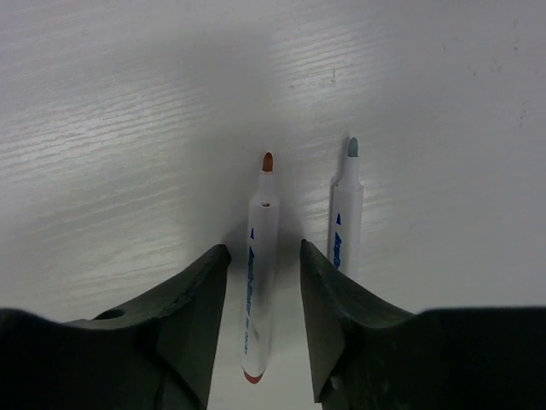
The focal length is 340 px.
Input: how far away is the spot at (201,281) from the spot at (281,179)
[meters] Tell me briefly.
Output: It's about 0.060 m.
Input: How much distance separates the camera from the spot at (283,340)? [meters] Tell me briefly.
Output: It's about 0.169 m away.
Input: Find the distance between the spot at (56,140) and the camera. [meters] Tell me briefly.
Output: 0.128 m.
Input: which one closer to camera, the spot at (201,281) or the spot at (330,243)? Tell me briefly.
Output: The spot at (201,281) sits closer.
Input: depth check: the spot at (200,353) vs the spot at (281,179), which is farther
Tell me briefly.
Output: It's the spot at (281,179).
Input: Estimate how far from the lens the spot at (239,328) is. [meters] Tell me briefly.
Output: Somewhere near 0.164 m.
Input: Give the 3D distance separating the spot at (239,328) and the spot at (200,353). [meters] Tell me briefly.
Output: ~0.072 m
